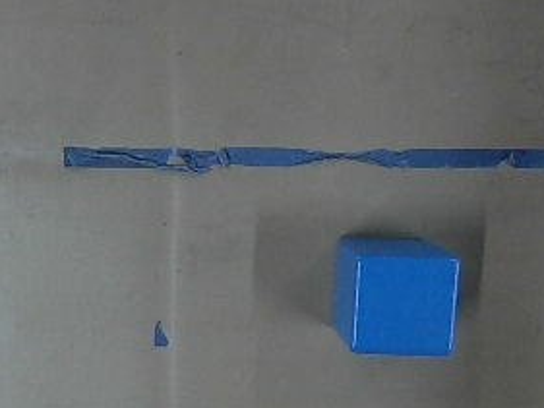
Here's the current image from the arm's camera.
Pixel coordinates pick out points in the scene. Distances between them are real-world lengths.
Question: Straight-line distance, the spot at 440,234 to the spot at 285,109? A rough figure will do. Use a full sentence.
Answer: As the crow flies, the spot at 440,234 to the spot at 285,109 is 0.11 metres.

Question: How far is the spot at 43,292 away from the spot at 196,87? A rough figure will do. Use a full sentence.
Answer: The vector from the spot at 43,292 to the spot at 196,87 has a length of 0.13 metres.

Question: What's the length of the vector from the spot at 359,360 to the spot at 211,157? A rough figure will do. Use a full sentence.
Answer: A string stretched from the spot at 359,360 to the spot at 211,157 would measure 0.14 metres.

Question: What's the depth of the spot at 359,360 in this frame? A rough figure will do. Use a full sentence.
Answer: The camera's distance to the spot at 359,360 comes out to 0.49 metres.

Question: please estimate depth for the spot at 211,157
A rough figure will do. Use a full sentence.
Answer: In this image, the depth of the spot at 211,157 is roughly 0.47 metres.

Question: Need depth of the spot at 440,234 from the camera. A rough figure will do. Use a full sentence.
Answer: The distance between the lens and the spot at 440,234 is 0.48 metres.

